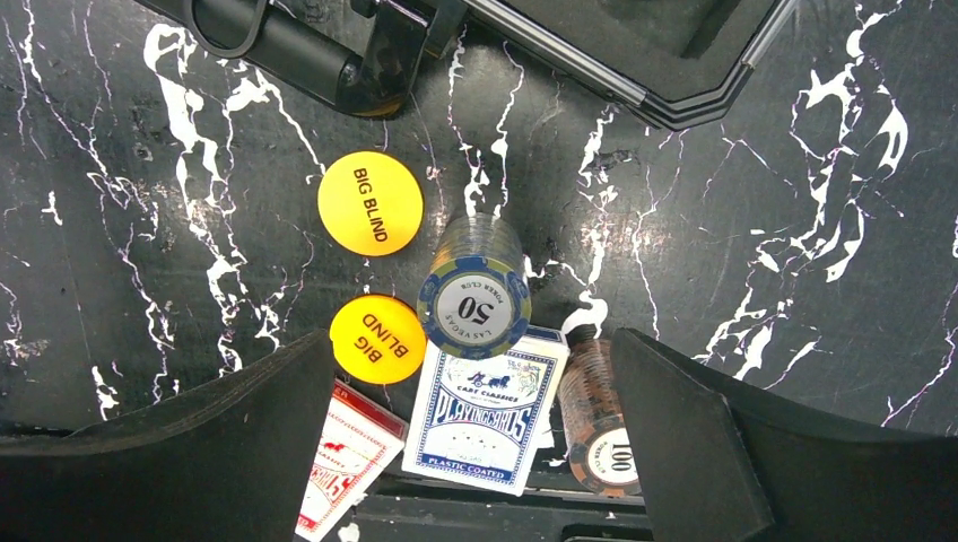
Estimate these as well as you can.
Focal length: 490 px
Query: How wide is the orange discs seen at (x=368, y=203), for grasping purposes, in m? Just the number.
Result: 0.049
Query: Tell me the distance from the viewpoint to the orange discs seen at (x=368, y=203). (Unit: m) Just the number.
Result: 0.223
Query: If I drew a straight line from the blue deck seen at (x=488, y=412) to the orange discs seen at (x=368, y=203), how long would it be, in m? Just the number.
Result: 0.116
